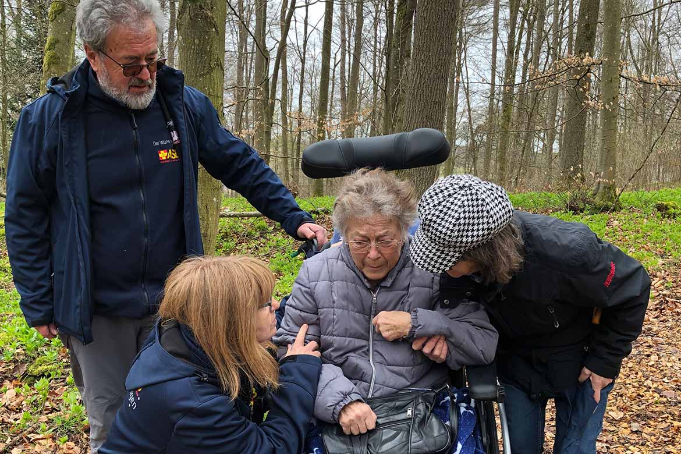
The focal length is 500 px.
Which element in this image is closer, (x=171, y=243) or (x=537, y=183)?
(x=171, y=243)

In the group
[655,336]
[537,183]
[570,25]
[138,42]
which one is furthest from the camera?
[537,183]

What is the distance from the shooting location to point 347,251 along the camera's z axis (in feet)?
7.30

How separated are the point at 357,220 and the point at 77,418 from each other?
2.39 meters

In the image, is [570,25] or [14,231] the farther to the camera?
[570,25]

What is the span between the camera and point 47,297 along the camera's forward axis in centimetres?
202

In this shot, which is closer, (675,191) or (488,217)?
(488,217)

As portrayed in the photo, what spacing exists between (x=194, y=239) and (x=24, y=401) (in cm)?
217

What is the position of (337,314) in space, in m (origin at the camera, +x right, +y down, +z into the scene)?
(-0.01, 0.37, 2.11)

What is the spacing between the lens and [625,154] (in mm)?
16609

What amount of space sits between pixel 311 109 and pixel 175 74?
19.8 metres

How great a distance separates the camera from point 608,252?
1828 millimetres

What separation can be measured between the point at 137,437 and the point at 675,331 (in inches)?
193

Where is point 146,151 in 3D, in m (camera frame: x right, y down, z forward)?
(-0.80, -0.32, 2.08)

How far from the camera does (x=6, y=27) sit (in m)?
12.8

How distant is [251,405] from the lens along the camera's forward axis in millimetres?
1879

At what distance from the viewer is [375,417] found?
1.84m

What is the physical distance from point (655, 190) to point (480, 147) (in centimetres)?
1003

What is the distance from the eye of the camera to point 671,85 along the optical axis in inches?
306

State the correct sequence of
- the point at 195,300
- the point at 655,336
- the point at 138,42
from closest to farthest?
the point at 195,300 < the point at 138,42 < the point at 655,336

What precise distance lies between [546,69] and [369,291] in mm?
13835

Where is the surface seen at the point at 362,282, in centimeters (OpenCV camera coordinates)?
(9, 24, 217)

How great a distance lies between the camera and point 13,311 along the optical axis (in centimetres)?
487
